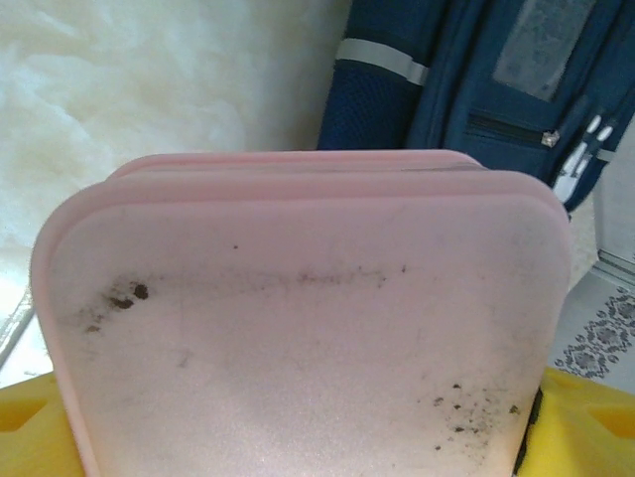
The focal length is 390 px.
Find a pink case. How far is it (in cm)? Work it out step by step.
Pixel: (276, 315)
Edge pixels: (38, 314), (558, 314)
Size in pixels = 558 − 38 = 520 px
Real size ≈ 8.3 cm
Depth = focal length × real size ÷ size in pixels = 390 × 8.3 ÷ 520 = 6.2 cm
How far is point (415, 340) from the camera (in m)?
0.064
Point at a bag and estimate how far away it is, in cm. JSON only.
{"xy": [528, 93], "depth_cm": 24.9}
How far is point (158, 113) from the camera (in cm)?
21.0
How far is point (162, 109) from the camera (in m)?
0.211
